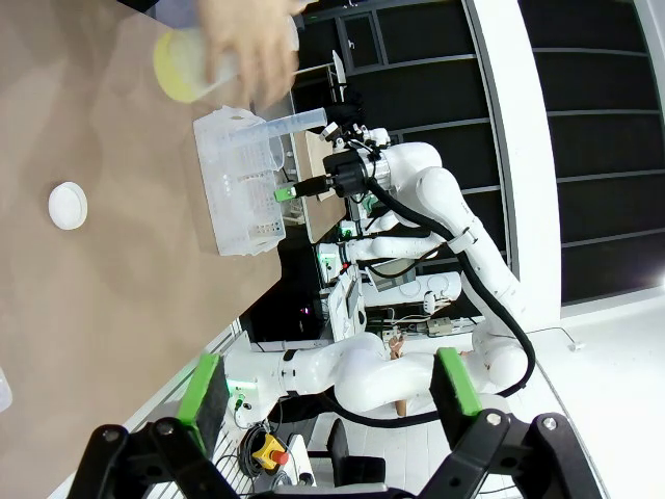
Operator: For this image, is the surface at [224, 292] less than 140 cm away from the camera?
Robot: Yes.
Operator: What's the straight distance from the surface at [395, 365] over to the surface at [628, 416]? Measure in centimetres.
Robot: ~322.7 cm.
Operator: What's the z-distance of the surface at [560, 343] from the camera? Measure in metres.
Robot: ~3.914 m.
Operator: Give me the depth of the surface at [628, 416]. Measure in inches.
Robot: ~94.1 in.
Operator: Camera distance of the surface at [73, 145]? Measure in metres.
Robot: ~0.363 m.
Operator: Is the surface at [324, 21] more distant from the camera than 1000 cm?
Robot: No.
